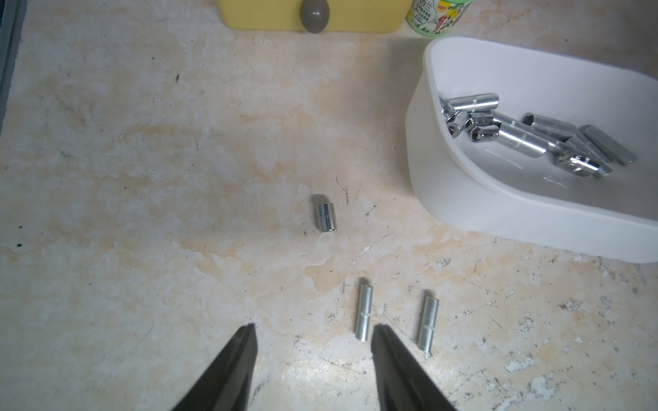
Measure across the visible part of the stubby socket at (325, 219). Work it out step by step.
Real size ≈ 2.5 cm
Edges: (324, 203), (327, 231)
Size in the image = √((327 - 324)² + (231 - 203)²) = 28 px
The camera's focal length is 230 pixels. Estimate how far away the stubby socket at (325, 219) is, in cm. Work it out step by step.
Distance = focal length × real size / size in the image = 230 × 2.5 / 28 = 20.5 cm
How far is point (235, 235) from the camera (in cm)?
22.6
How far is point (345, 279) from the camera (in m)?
0.227
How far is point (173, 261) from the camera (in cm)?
22.0
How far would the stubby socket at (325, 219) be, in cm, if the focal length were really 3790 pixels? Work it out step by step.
Distance = focal length × real size / size in the image = 3790 × 2.5 / 28 = 338.4 cm
